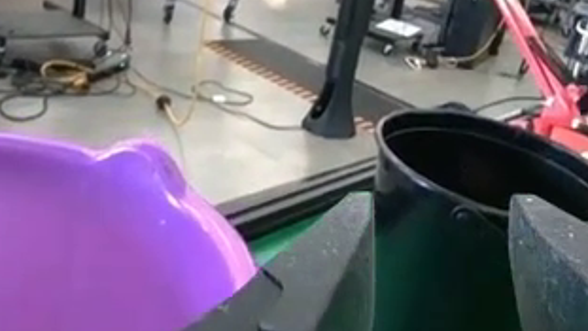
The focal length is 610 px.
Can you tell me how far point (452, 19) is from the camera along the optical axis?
460.6cm

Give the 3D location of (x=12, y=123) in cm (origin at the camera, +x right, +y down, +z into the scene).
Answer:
(-104.2, -16.4, 247.4)

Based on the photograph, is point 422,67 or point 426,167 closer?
point 426,167

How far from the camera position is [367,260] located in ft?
0.293

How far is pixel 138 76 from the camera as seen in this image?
316.3 centimetres

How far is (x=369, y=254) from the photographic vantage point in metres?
0.092

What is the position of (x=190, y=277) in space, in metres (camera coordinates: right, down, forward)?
(-0.030, 0.033, 0.193)

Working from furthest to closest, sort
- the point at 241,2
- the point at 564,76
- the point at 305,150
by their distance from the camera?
the point at 241,2 > the point at 305,150 > the point at 564,76

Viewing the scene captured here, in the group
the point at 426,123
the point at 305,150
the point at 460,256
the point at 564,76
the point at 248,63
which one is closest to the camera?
the point at 460,256

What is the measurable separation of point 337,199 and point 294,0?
16.329ft

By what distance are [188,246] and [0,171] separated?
71 mm

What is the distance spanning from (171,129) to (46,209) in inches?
98.93

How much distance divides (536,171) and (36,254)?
0.977ft

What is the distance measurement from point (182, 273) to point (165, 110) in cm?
270.4

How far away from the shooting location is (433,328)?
32.2 cm

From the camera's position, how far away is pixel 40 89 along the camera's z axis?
9.222ft

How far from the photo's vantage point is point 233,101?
3.091 metres

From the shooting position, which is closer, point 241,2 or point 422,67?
point 422,67

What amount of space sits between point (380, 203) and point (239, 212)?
139mm

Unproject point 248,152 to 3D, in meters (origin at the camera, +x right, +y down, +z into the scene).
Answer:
(-0.178, -0.059, 2.610)

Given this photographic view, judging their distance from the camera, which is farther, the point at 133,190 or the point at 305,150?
the point at 305,150

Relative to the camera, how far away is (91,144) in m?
2.441

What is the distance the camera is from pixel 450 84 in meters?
4.081
